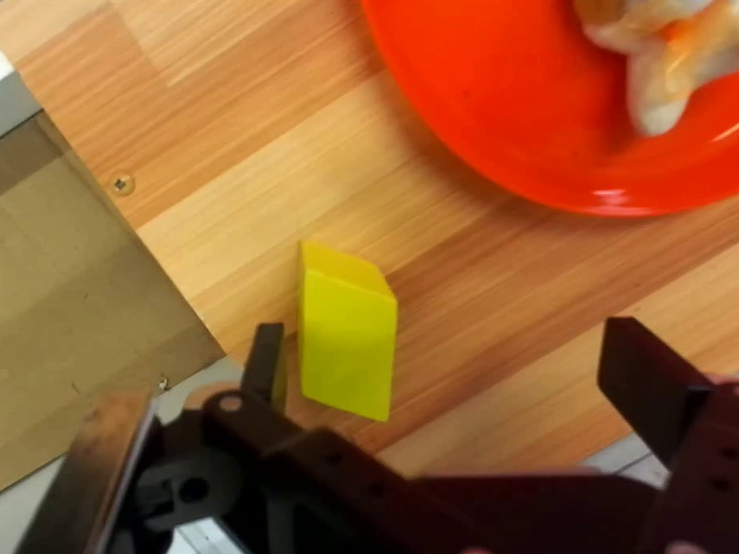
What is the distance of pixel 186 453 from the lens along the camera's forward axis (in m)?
0.105

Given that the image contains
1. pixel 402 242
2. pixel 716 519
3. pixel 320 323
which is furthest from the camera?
pixel 402 242

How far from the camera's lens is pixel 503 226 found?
20.3 cm

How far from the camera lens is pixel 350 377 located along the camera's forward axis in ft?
0.602

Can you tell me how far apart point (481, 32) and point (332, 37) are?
46mm

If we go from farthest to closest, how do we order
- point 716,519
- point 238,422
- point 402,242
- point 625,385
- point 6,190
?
point 6,190
point 402,242
point 625,385
point 238,422
point 716,519

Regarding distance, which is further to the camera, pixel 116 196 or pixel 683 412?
pixel 116 196

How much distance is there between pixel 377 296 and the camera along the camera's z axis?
17.7 cm

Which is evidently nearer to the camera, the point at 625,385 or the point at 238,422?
the point at 238,422

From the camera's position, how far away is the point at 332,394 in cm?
18.5

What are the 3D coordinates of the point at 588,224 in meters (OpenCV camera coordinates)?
(0.076, -0.018, 0.207)

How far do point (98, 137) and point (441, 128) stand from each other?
0.106 meters

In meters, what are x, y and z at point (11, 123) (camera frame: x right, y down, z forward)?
(-0.149, -0.064, 0.239)

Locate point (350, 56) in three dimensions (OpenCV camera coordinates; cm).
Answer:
(-0.6, -6.9, 18.2)

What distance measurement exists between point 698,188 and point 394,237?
101 millimetres

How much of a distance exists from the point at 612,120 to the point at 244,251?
0.129 meters

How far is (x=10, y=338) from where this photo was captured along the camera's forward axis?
0.280 metres

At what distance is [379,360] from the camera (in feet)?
0.599

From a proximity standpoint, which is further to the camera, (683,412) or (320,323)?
(320,323)

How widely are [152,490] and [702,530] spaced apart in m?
0.083

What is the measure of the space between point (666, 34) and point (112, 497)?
6.91 inches

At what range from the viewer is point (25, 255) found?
10.57 inches

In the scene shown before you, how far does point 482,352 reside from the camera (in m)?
0.217
